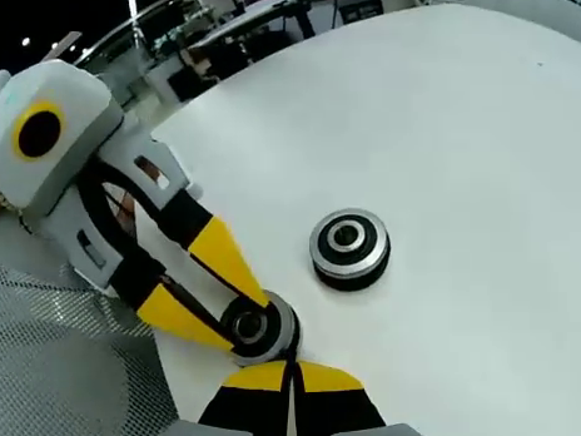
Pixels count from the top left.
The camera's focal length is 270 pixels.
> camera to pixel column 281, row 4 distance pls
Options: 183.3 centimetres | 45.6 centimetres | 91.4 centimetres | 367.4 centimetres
45.6 centimetres
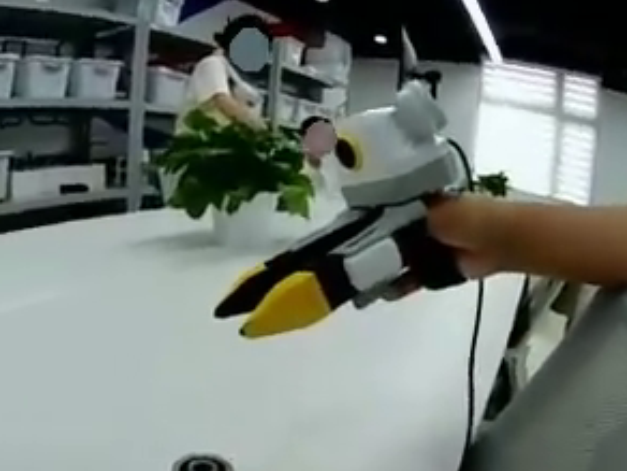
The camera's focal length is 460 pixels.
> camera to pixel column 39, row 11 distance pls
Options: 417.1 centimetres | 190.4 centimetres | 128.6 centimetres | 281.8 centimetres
190.4 centimetres
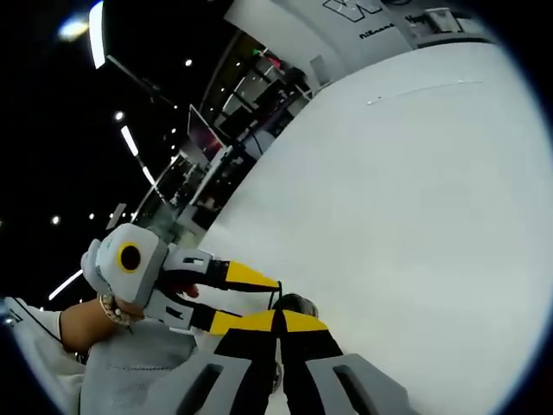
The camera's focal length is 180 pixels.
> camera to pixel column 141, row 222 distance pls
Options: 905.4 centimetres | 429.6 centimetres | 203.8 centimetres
429.6 centimetres
